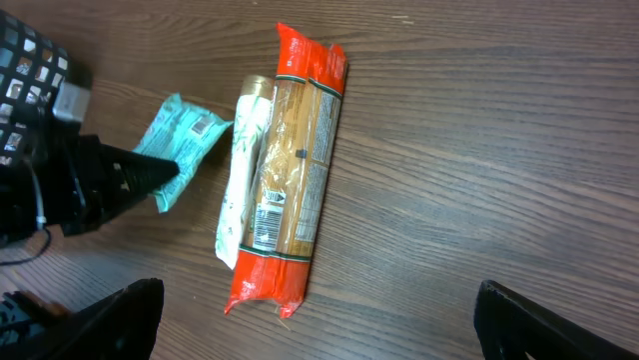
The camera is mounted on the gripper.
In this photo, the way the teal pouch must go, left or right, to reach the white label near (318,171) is right.
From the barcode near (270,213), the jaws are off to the right as seen in the photo.
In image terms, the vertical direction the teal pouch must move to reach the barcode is down.
